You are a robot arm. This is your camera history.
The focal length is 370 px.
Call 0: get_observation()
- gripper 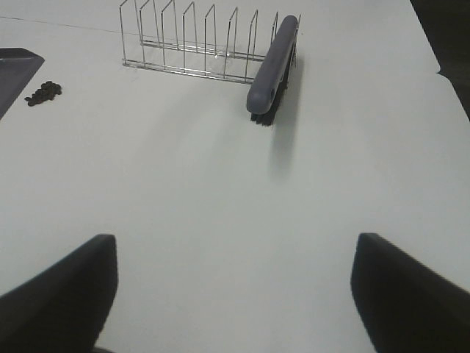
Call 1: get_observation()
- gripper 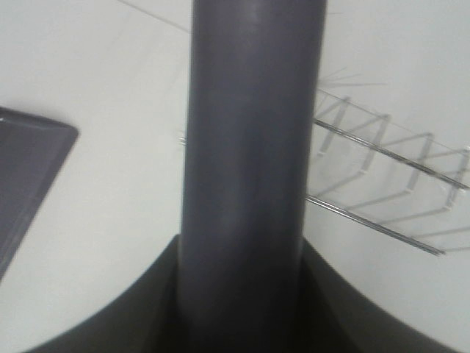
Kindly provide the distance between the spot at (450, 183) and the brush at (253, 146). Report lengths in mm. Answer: 410 millimeters
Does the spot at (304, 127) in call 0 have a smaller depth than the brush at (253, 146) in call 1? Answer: No
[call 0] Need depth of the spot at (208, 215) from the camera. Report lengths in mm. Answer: 444 millimeters
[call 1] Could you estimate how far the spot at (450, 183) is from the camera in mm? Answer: 418 millimeters
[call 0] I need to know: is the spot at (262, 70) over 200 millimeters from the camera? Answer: Yes
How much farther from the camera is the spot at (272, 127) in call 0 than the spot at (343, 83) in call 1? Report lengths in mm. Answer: 142 millimeters
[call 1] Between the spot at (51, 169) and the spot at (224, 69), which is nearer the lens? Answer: The spot at (224, 69)
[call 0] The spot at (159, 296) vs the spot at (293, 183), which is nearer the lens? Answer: The spot at (159, 296)
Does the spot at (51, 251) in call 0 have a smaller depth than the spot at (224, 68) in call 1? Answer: No
